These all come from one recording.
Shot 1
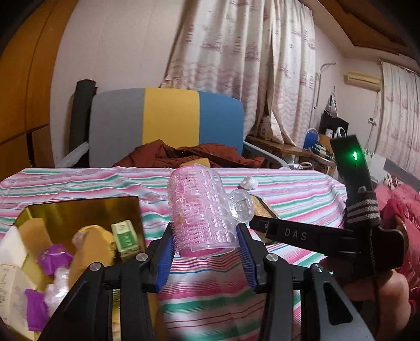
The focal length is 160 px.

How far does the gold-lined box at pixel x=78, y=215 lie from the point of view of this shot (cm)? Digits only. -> 23.3
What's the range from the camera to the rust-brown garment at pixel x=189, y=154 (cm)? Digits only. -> 71.3
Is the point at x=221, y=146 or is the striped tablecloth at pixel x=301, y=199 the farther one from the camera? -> point at x=221, y=146
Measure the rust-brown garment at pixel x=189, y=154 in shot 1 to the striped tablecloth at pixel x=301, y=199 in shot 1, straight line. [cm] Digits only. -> 49.6
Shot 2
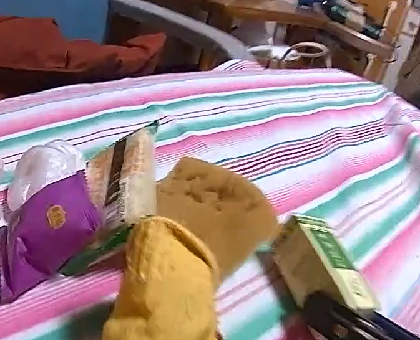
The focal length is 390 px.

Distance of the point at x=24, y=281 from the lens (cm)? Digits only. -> 17.0
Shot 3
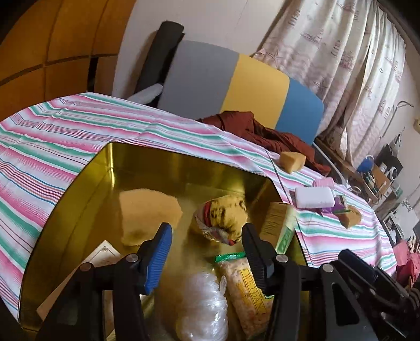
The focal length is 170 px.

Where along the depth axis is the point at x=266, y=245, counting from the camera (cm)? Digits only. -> 8.5
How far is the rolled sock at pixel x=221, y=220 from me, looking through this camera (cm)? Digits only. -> 17.9
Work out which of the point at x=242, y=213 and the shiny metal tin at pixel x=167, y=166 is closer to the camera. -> point at x=242, y=213
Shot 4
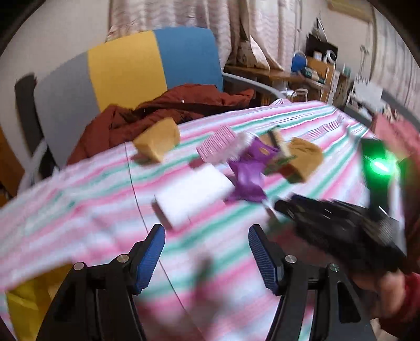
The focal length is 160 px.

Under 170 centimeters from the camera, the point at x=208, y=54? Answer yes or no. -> yes
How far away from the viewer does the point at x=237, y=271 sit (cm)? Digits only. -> 15.7
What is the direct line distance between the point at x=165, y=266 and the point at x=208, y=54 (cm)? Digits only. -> 106.3
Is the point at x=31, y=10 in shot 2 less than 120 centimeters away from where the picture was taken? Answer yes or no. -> yes
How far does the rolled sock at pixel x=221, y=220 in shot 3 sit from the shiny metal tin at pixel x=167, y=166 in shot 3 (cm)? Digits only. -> 12.5
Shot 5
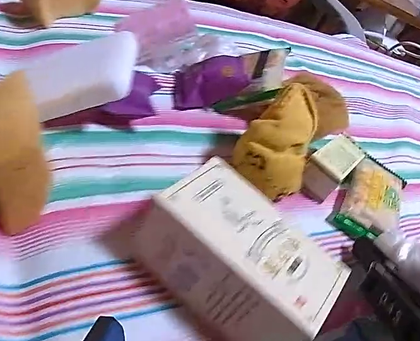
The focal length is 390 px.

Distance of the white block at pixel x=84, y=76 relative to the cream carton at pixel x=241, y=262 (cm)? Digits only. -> 15.1
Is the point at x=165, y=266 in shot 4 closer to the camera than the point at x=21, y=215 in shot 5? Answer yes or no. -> yes
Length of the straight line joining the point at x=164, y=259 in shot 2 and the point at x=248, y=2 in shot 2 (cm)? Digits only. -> 110.8
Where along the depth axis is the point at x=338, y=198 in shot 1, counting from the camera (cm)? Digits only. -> 44.6
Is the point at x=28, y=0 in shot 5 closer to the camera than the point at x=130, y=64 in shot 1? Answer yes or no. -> yes
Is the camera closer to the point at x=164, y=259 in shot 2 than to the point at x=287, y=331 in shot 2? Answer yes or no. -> yes
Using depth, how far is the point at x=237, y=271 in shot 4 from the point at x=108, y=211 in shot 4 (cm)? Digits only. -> 19.6
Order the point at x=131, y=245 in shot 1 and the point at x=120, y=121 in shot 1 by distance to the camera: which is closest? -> point at x=131, y=245 in shot 1
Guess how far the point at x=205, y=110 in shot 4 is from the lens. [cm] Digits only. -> 47.7
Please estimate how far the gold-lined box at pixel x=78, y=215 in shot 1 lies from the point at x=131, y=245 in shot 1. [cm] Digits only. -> 14.8
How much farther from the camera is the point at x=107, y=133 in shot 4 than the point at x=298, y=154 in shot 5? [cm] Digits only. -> 13.5
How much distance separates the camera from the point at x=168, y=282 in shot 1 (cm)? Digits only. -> 17.8
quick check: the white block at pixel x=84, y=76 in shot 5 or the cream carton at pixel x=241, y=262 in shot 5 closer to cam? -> cream carton
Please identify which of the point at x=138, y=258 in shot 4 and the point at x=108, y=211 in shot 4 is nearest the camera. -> point at x=138, y=258 in shot 4
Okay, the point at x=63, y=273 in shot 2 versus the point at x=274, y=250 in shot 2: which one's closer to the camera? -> point at x=63, y=273 in shot 2
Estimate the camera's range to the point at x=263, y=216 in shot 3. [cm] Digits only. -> 25.6
